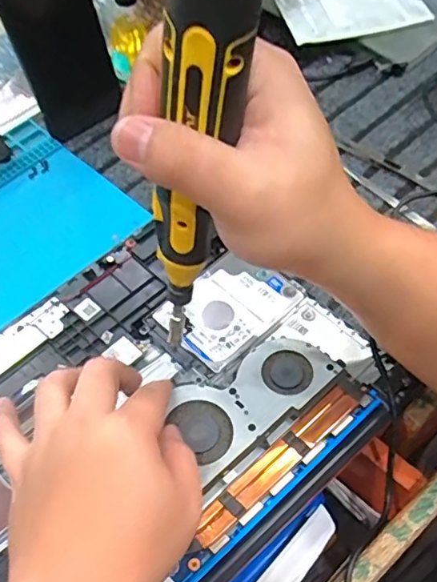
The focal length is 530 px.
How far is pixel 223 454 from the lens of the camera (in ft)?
1.089

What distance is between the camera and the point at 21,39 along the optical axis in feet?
1.675

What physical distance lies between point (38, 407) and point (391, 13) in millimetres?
537

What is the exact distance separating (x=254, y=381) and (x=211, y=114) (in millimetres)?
179

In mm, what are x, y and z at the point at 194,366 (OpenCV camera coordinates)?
(-18, 56, 377)

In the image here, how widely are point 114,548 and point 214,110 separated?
0.636 feet

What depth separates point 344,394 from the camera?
1.179ft

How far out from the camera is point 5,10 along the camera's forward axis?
49.7 centimetres

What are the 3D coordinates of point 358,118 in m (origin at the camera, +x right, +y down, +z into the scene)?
(0.129, -0.149, 0.565)

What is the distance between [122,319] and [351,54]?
1.240 ft

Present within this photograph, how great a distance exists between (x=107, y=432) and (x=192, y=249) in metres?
0.108

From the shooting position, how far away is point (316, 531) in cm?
36.7

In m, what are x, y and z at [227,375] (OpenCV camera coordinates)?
(0.006, 0.062, 0.372)

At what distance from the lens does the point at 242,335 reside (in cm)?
39.0

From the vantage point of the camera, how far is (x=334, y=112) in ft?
1.881

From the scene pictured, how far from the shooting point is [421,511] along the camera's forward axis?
0.329 meters

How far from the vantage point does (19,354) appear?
0.390 m

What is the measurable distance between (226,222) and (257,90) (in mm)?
57
